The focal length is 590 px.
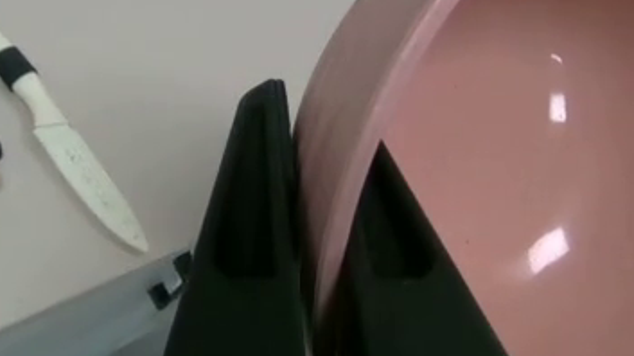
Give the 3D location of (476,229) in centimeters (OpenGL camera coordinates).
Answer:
(4.5, -1.4, -17.4)

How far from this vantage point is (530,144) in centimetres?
17.4

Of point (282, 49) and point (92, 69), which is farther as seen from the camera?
point (282, 49)

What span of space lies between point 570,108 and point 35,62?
373 mm

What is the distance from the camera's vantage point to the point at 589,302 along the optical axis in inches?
7.06

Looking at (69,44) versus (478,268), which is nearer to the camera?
(478,268)

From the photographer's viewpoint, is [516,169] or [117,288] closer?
[516,169]

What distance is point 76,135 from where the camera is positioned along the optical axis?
15.30 inches

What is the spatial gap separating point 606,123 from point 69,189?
1.054 ft

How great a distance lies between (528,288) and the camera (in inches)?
7.11

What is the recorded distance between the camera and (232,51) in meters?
0.517

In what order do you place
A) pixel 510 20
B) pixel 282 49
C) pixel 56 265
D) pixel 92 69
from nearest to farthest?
pixel 510 20 → pixel 56 265 → pixel 92 69 → pixel 282 49

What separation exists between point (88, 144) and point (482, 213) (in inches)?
12.18

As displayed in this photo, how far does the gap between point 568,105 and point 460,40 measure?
0.041 metres

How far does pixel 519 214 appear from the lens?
0.585 feet

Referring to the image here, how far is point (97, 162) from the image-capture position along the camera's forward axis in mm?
398

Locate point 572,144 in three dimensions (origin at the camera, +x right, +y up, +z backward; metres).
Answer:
(0.073, 0.010, -0.177)

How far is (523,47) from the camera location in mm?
164

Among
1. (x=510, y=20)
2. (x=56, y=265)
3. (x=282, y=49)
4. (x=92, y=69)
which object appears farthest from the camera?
(x=282, y=49)

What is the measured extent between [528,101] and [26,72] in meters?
0.345

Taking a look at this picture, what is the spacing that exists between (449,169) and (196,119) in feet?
1.063

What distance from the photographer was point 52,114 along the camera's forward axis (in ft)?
1.268

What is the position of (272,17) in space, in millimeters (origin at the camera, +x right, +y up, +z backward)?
(-45, 159, -570)
